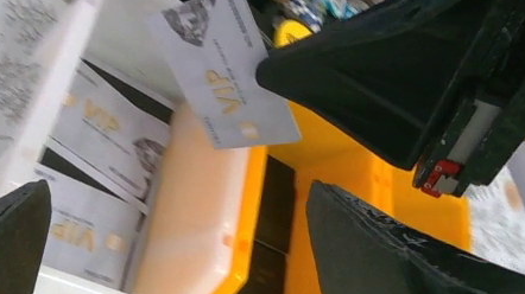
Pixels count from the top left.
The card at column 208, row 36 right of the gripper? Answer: Yes.
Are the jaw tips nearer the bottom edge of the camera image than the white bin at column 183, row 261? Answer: No.
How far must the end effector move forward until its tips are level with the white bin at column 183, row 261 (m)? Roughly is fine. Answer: 0.04 m.
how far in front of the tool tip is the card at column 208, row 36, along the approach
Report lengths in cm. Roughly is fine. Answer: 11 cm.
